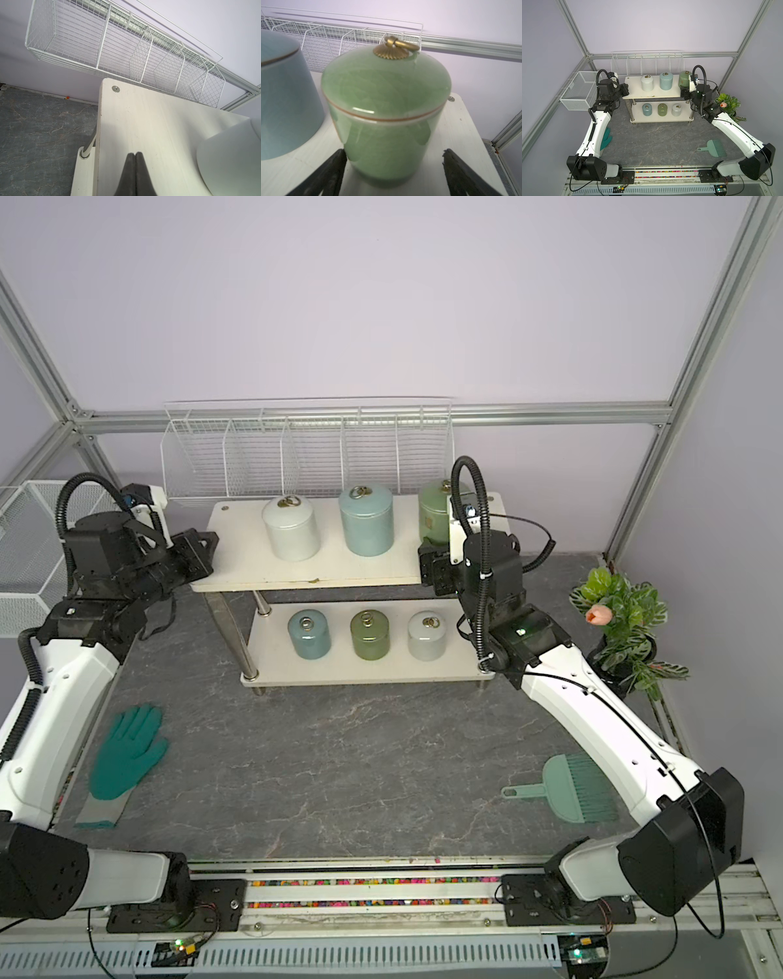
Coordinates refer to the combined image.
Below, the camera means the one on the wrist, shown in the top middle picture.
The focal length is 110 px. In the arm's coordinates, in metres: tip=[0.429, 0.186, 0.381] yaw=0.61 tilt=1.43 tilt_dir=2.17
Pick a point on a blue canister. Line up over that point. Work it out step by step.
Blue canister: pixel (265, 107)
Where the gripper would land: (392, 169)
Offset right in the image ≈ -0.097 m
Offset up in the image ≈ 0.013 m
Image right, in the arm's axes = (cos(yaw), sin(yaw)) = (cos(0.61), sin(0.61)) = (0.820, 0.573)
Image up, in the arm's axes = (-sin(yaw), cos(yaw)) = (-0.573, 0.820)
Move = offset right * image right + offset up * image up = -0.097 * (0.820, 0.573) + 0.013 * (-0.573, 0.820) = (-0.087, -0.045) m
Target = tip + move = (0.429, 0.186) + (-0.087, -0.045) = (0.342, 0.141) m
Length of the move = sqrt((-0.087)^2 + (-0.045)^2) = 0.098 m
Lined up to begin with (within 0.02 m)? 0.098 >= 0.02, so no
